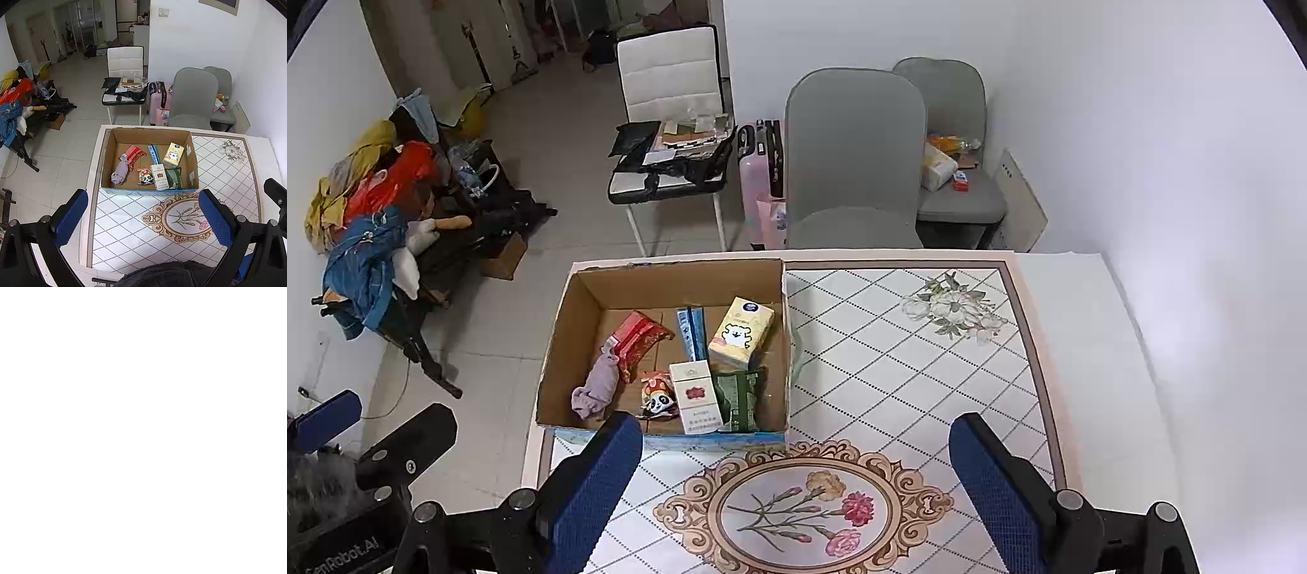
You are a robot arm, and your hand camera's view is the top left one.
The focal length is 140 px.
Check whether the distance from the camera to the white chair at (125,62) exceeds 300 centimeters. No.
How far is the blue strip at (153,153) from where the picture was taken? 58.9 centimeters.
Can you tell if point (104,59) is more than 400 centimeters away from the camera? No.
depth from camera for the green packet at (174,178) 49.6 centimeters.
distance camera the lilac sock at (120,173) 51.0 centimeters.
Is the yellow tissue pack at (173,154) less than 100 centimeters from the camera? Yes.
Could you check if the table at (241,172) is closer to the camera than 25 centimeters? No.
